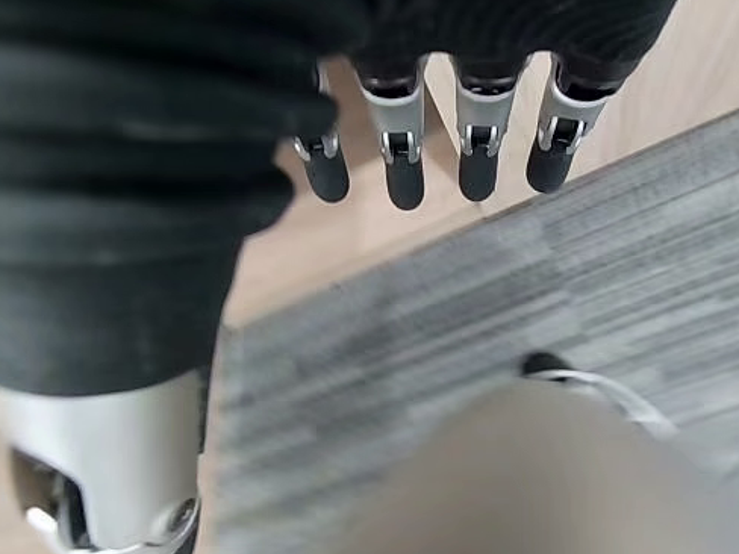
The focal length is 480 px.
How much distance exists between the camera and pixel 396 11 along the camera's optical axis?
2.81 inches

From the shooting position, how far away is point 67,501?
3.42 inches

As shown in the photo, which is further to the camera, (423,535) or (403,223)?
(403,223)

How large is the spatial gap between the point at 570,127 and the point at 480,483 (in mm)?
117

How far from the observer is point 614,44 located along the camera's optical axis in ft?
0.257

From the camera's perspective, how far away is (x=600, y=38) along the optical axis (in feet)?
0.252

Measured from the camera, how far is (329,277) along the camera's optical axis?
69.6cm

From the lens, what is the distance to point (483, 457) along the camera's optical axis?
0.171 metres

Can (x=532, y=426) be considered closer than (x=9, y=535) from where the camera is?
Yes

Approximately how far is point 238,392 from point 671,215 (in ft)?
2.128

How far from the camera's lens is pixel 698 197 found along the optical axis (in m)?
0.585

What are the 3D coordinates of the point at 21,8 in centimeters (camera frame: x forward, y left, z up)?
(4.8, 3.3, 2.5)

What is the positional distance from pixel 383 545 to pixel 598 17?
0.514ft

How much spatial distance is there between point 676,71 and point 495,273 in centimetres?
29.3

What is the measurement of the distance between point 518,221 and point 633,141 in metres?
0.163

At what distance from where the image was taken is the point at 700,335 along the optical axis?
564mm

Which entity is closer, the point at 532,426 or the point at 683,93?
the point at 532,426

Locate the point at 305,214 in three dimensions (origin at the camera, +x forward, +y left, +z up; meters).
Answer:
(0.672, 0.089, 0.086)

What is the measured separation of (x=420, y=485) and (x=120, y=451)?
0.116 m

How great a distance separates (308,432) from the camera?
0.696 meters

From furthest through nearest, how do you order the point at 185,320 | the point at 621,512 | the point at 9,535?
the point at 9,535 → the point at 621,512 → the point at 185,320

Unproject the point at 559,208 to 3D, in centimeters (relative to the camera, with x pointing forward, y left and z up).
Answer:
(63.3, -25.2, 9.1)

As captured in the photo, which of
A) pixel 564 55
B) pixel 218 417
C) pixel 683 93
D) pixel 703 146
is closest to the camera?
pixel 564 55
